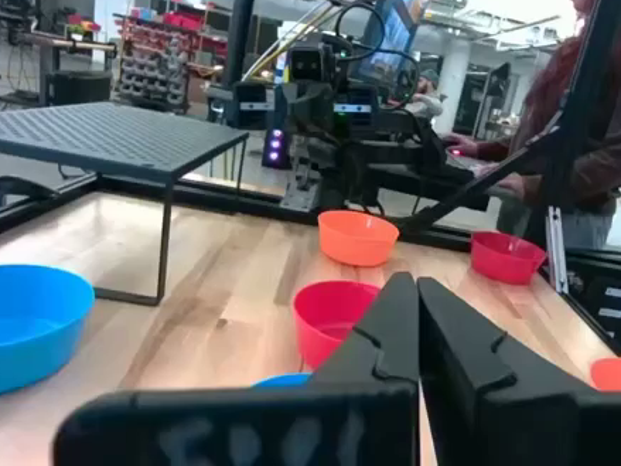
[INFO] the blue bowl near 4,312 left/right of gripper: left
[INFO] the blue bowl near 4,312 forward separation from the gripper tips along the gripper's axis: 21 cm
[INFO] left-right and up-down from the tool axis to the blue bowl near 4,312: 30 cm left, 13 cm down
